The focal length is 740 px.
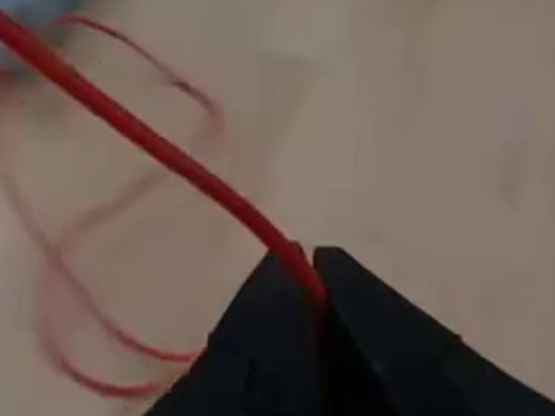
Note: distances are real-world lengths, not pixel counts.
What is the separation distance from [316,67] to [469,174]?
76 mm

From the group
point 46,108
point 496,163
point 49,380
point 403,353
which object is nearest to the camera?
point 403,353

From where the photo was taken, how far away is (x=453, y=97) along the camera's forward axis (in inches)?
11.29

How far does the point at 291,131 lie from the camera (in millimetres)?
282

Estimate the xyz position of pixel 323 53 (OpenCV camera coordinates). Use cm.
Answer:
(1.9, -6.4, 30.3)

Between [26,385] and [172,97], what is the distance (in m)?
0.122

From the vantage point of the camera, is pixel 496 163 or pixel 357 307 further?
pixel 496 163

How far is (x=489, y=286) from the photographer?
0.801ft

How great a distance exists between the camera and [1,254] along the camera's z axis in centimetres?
25.8

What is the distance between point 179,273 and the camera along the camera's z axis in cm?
25.1

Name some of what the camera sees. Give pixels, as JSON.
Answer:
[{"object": "red wire", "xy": [291, 259]}]

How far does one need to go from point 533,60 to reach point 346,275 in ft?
0.759

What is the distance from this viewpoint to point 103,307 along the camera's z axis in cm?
24.6

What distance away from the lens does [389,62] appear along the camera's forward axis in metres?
0.298

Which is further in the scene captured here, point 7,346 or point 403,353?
point 7,346

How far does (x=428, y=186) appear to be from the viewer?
266 mm

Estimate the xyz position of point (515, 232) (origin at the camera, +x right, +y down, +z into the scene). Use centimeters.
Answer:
(8.0, 0.8, 25.5)

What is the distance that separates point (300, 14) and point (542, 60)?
3.97 inches
